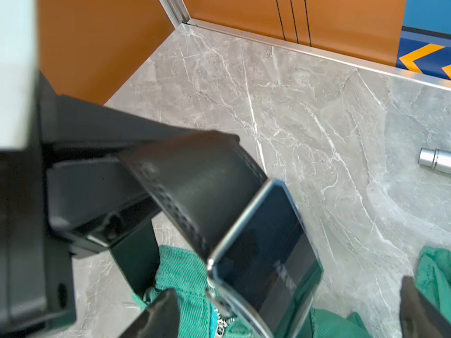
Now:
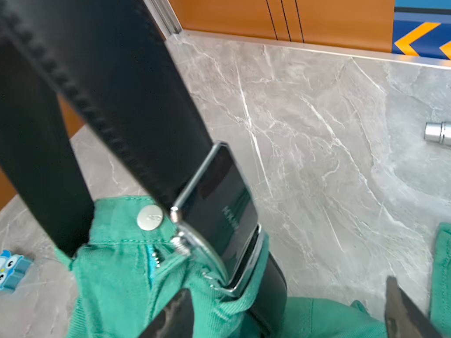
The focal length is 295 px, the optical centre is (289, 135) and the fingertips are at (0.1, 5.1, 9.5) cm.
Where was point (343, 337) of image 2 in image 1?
out of view
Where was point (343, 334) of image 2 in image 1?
out of view
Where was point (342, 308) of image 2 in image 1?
[338, 320]
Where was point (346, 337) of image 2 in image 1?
out of view
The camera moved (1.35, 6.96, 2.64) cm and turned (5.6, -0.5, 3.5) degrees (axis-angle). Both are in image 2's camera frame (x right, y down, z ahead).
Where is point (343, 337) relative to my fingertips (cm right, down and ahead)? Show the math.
Same point in image 1: out of view, so can't triangulate
Depth ≈ 28.4 cm
Right of the camera ≈ 5.2 cm
Down from the camera ≈ 18.2 cm
Offset = (right, down, depth) - fingertips = (5.2, 18.2, 28.4) - (0.1, 5.1, 9.5) = (5.1, 13.1, 18.9) cm
Is that point where the fingertips would close? no
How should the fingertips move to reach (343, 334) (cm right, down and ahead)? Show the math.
Same point in image 1: out of view, so can't triangulate
Depth ≈ 28.7 cm
Right of the camera ≈ 5.2 cm
Down from the camera ≈ 18.2 cm
Offset = (right, down, depth) - fingertips = (5.2, 18.2, 28.7) - (0.1, 5.1, 9.5) = (5.1, 13.1, 19.2) cm
Is that point where the fingertips would close? no
